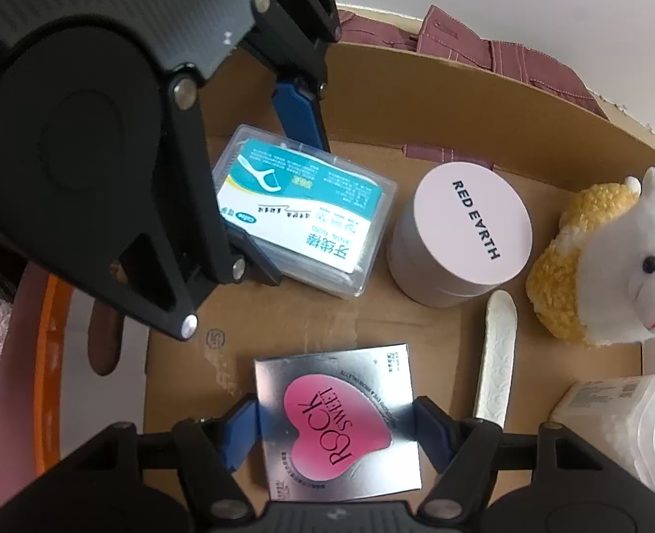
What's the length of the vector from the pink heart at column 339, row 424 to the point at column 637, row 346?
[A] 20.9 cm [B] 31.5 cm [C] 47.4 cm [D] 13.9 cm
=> [A]
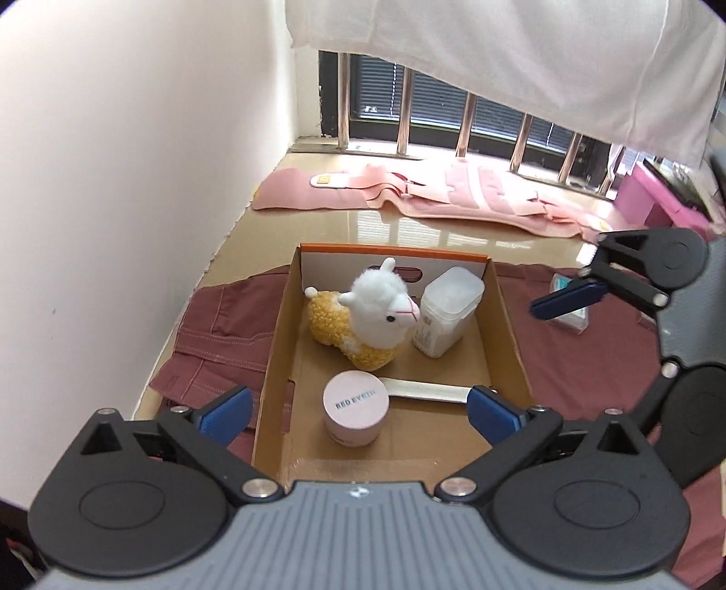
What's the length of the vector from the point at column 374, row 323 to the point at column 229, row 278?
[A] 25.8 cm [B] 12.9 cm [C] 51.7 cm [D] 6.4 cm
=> [A]
